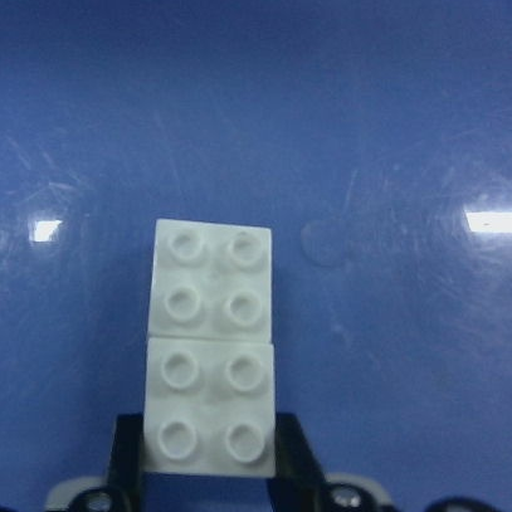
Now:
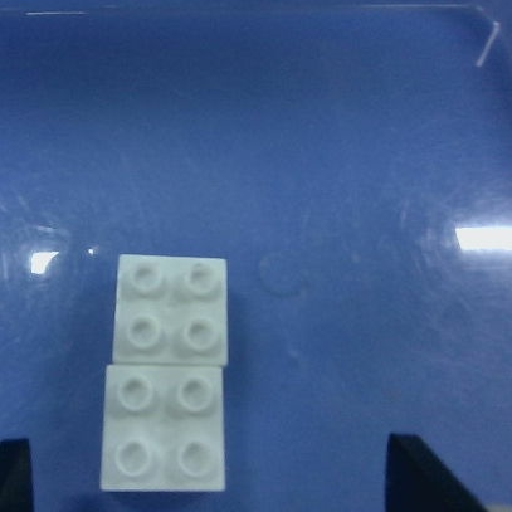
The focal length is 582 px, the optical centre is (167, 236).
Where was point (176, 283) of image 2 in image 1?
[218, 253]
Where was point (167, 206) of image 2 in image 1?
[204, 168]
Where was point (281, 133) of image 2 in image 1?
[325, 94]
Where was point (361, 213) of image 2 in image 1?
[410, 181]
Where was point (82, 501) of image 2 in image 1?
hidden
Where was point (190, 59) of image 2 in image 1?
[228, 12]
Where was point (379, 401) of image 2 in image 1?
[428, 380]
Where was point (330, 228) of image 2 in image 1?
[377, 196]
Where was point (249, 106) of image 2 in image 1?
[291, 64]
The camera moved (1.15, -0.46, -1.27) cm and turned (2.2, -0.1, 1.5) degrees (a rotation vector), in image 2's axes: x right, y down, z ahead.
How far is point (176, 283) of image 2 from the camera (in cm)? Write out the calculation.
In image 1: (218, 253)
Lens distortion: small
Corrected for the turn = (218, 253) rotated by (-2.2, 0.1, -1.5) degrees = (220, 274)
Shift in x = 220 − 176 = 44 px
Pixels from centre = 220 − 167 = 53 px
Depth = (focal length × move right − pixels from centre × move ahead) ÷ shift = (582 × 1.15 − 53 × (-1.27)) ÷ 44 = (669.3 − (-67.31)) ÷ 44 = 736.61 ÷ 44 = 16.7 cm
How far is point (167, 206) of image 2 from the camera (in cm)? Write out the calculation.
In image 1: (204, 168)
Lens distortion: small
Corrected for the turn = (204, 168) rotated by (-2.2, 0.1, -1.5) degrees = (203, 190)
Shift in x = 203 − 167 = 36 px
Pixels from centre = 203 − 167 = 36 px
Depth = (focal length × move right − pixels from centre × move ahead) ÷ shift = (582 × 1.15 − 36 × (-1.27)) ÷ 36 = (669.3 − (-45.72)) ÷ 36 = 715.02 ÷ 36 = 19.9 cm
